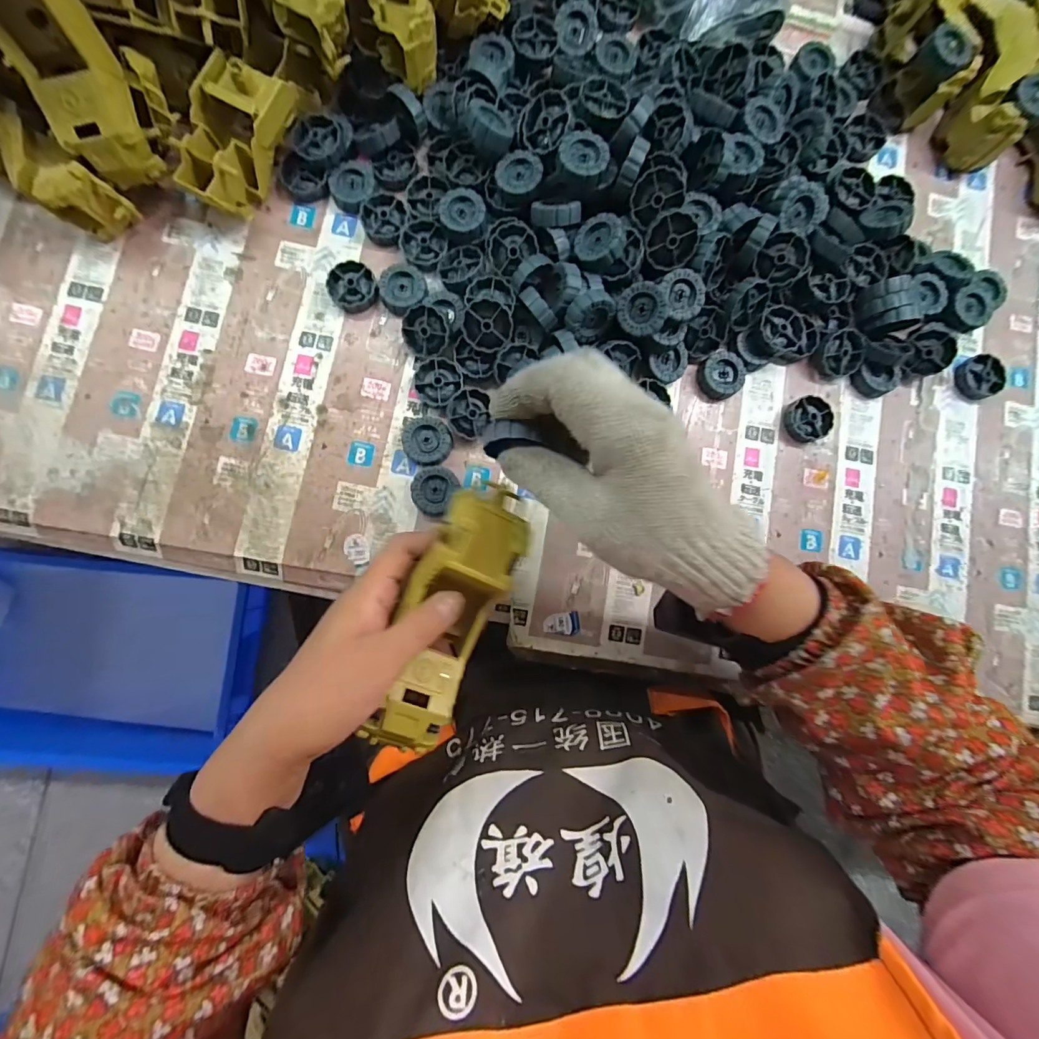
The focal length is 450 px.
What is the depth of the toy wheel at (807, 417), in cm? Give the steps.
Endpoints: (780, 420), (834, 420)
Physical size ≈ 4.7 cm
Size in pixels = 834 - 780 = 54 px
Distance = focal length * physical size / size in pixels = 450 * 4.7 / 54 = 39.2 cm
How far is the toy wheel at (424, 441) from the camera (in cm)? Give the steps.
Endpoints: (400, 440), (453, 440)
Physical size ≈ 4.3 cm
Size in pixels = 453 - 400 = 53 px
Distance = focal length * physical size / size in pixels = 450 * 4.3 / 53 = 36.5 cm
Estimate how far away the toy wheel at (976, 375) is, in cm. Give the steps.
Endpoints: (952, 377), (1006, 378)
Physical size ≈ 5.0 cm
Size in pixels = sqrt((1006 - 952)^2 + (378 - 377)^2) = 54 px
Distance = focal length * physical size / size in pixels = 450 * 5.0 / 54 = 41.7 cm
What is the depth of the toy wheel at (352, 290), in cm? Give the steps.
Endpoints: (351, 259), (351, 315)
Physical size ≈ 4.5 cm
Size in pixels = 315 - 259 = 56 px
Distance = focal length * physical size / size in pixels = 450 * 4.5 / 56 = 36.2 cm
